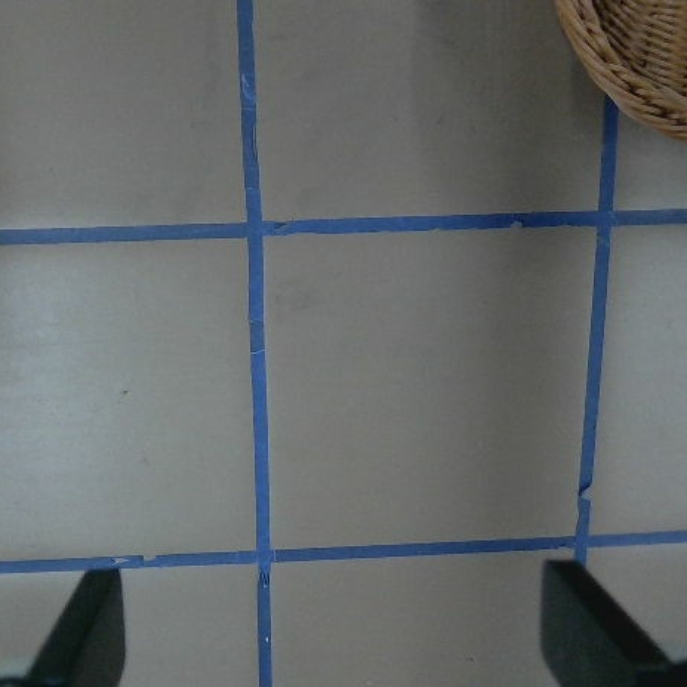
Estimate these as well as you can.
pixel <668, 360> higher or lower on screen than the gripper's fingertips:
higher
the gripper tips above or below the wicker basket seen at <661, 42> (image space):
below
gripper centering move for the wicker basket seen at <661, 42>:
228 millimeters right; 215 millimeters up
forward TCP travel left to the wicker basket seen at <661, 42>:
288 millimeters
